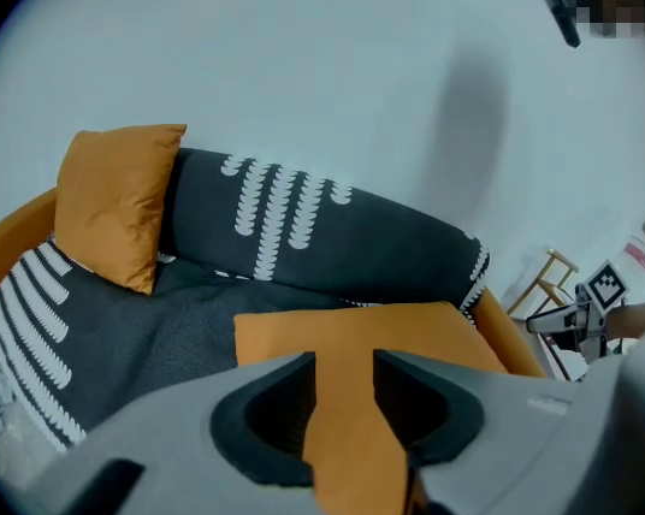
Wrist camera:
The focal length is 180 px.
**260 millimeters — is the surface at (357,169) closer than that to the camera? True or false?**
False.

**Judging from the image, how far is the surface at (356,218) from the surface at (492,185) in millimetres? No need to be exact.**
414

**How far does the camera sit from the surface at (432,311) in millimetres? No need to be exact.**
366

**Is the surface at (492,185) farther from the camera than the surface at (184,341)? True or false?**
True.

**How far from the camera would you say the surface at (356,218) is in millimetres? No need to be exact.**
402

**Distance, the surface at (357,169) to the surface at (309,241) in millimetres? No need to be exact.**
207

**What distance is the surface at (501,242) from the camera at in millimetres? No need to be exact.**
454

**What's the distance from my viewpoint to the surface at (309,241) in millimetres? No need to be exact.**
417

